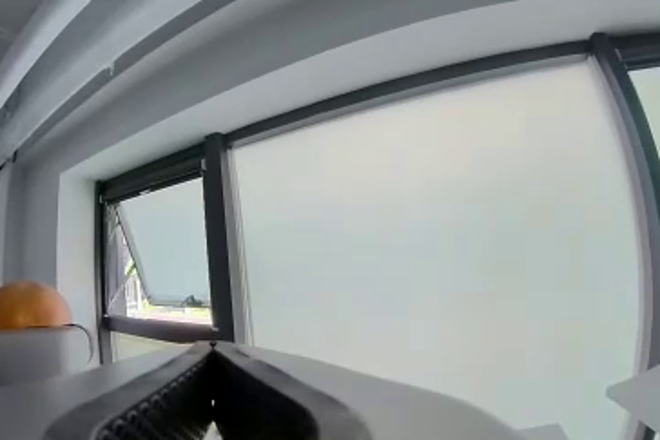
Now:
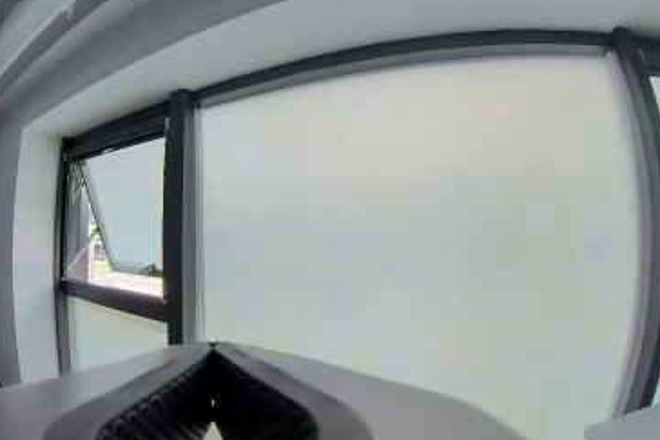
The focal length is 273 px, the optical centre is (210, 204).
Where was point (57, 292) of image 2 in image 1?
[100, 329]
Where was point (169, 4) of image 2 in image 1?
[202, 60]
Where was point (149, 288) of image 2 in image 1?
[190, 318]
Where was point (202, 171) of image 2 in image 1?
[238, 205]
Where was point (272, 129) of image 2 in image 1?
[300, 163]
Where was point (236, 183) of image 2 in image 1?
[272, 214]
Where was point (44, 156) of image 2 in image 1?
[81, 200]
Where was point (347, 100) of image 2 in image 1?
[364, 132]
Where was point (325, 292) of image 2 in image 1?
[363, 304]
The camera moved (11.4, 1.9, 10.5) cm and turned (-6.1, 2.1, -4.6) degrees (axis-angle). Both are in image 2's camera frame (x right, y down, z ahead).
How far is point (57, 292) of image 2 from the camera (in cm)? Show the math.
In image 1: (100, 329)
Lens distortion: too large to triangulate
Depth by eye ≈ 140.1 cm
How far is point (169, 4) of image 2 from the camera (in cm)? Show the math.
In image 1: (202, 60)
Lens distortion: too large to triangulate
Depth by eye ≈ 75.5 cm
